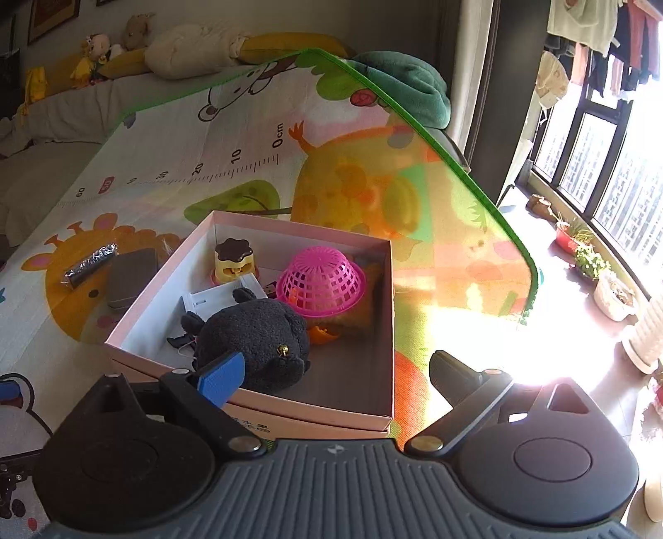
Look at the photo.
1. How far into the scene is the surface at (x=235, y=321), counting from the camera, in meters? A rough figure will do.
Roughly 0.20 m
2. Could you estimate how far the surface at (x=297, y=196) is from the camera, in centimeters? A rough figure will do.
Roughly 44 cm
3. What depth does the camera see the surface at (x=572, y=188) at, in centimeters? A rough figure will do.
Roughly 220 cm
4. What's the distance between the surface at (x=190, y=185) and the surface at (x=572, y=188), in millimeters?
Roughly 3104 mm
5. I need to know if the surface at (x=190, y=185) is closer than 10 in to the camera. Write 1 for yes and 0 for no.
0
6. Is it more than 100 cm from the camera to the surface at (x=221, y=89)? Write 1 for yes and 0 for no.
0
